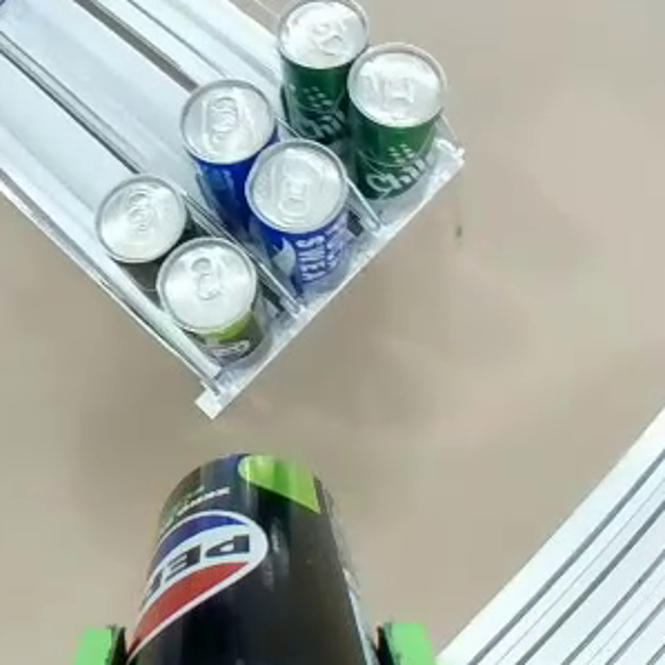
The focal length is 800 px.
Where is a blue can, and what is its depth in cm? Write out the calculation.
Position in the image: (301, 187)
Edges: (255, 217), (348, 213)
Apparent span = √((348 - 255)² + (217 - 213)²) = 93 px
True span ≈ 4.8 cm
Depth = focal length · true span / apparent span = 800 · 4.8 / 93 = 41.3 cm
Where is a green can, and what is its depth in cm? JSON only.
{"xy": [325, 25], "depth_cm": 40.8}
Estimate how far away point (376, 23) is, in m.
0.553
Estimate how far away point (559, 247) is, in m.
0.523
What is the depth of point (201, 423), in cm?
53.7
